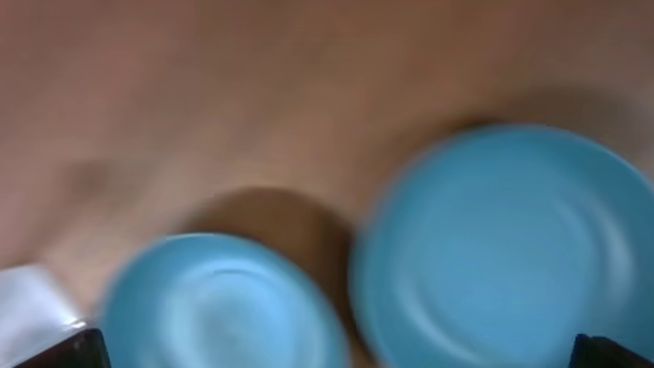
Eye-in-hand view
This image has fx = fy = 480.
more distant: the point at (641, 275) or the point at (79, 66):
the point at (79, 66)
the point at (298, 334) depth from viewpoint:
390 mm
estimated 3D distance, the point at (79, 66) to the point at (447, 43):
299 mm
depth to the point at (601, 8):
308 mm
